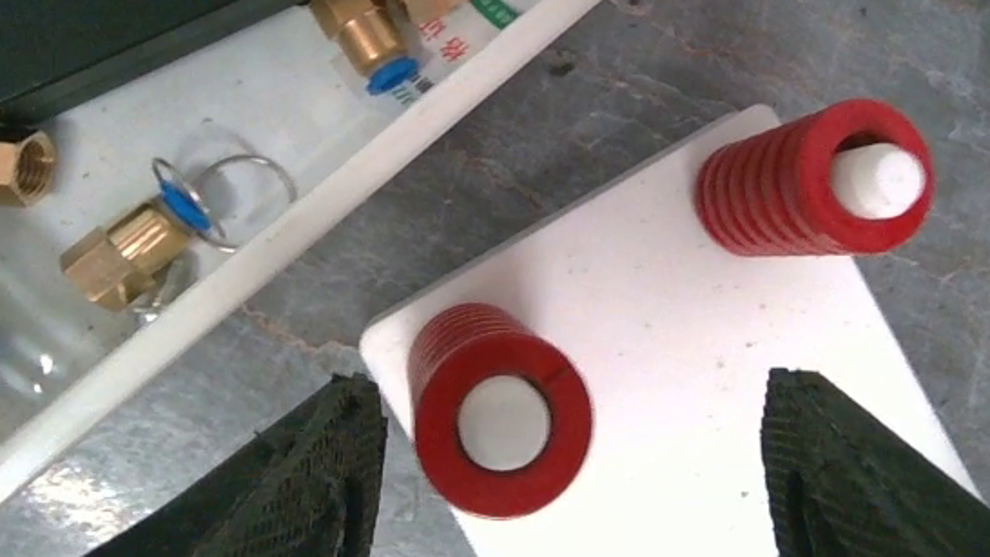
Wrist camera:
[INFO] fingertip-to-large red spring at (767, 204) distance: 0.07 m.
